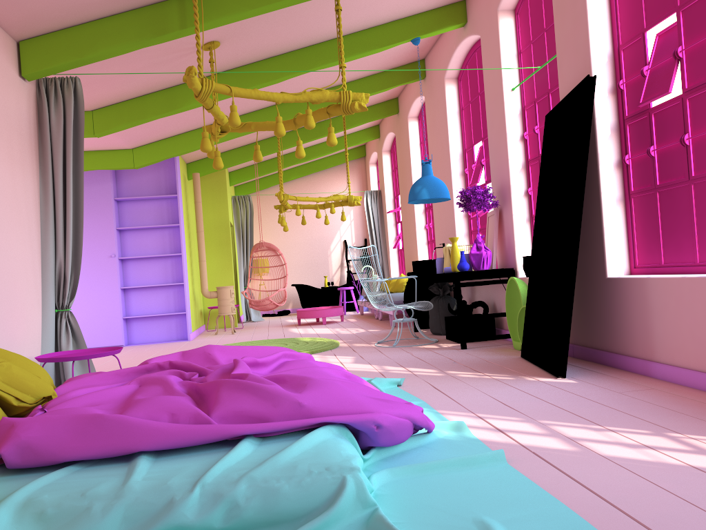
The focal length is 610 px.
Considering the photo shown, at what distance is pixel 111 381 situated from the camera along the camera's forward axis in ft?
10.9

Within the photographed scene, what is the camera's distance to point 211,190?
12.0 metres

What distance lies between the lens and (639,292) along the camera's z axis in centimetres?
439

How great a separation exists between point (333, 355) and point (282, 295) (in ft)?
17.1

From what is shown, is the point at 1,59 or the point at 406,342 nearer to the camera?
the point at 1,59

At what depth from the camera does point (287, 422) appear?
2.50 m

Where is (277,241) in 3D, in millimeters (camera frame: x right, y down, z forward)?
(-1899, -759, 15381)

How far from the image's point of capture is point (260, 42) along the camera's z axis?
21.7 ft

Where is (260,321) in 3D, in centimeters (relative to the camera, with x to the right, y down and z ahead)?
(-202, 107, 1329)

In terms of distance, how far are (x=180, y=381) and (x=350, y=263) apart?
12.5m

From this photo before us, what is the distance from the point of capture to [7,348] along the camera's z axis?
433cm

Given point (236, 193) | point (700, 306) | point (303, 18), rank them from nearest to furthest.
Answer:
point (700, 306) < point (303, 18) < point (236, 193)

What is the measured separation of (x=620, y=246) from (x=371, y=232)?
30.2ft

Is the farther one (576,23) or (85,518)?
(576,23)

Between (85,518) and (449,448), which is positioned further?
(449,448)

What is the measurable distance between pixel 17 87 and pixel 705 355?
210 inches

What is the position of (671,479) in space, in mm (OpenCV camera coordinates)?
(1223, 799, 2351)

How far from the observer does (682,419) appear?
3.16m

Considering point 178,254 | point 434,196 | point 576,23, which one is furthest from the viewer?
point 178,254

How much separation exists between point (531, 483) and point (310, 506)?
2.97ft

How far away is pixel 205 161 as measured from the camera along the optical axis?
11.0m

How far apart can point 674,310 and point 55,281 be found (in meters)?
4.79

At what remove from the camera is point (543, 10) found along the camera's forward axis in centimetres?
597
